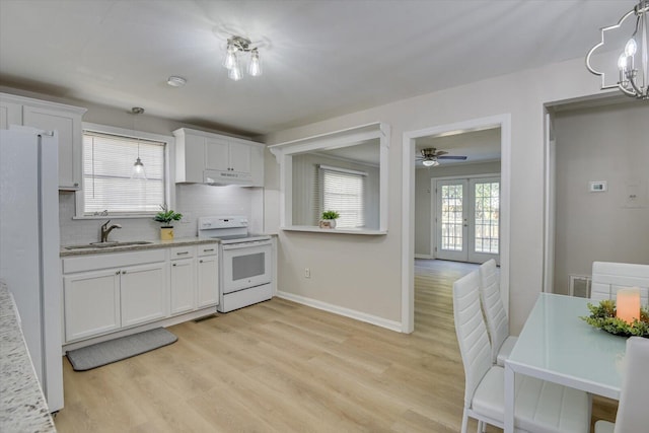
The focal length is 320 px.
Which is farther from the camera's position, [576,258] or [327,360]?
[576,258]

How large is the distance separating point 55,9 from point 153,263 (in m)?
2.24

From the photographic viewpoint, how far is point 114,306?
10.0ft

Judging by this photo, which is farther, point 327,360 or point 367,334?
point 367,334

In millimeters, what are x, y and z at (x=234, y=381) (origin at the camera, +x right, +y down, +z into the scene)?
(-670, 1234, 2420)

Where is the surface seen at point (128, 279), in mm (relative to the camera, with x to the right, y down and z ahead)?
(-1901, 609, 3139)

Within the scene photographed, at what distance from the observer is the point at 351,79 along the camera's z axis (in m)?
2.82

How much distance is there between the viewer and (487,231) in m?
7.37

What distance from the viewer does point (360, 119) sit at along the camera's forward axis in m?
3.71

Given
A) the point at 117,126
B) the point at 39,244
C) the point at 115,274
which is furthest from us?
the point at 117,126

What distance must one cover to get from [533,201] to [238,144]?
353 centimetres

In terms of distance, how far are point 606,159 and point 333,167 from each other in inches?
160

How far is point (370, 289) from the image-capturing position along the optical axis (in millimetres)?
3645

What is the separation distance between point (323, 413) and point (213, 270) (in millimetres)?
2342

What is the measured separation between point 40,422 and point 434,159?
19.3 feet

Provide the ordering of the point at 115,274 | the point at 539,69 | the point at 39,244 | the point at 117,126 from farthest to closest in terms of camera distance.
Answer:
the point at 117,126 > the point at 115,274 > the point at 539,69 > the point at 39,244

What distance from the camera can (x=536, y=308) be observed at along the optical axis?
1854mm

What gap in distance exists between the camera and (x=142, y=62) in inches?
97.2

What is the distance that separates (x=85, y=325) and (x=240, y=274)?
1666 millimetres

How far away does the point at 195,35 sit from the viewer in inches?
82.4

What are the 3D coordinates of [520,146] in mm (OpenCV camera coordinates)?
(1617, -577, 2670)

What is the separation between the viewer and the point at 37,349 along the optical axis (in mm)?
1907

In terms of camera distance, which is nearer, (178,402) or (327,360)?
(178,402)
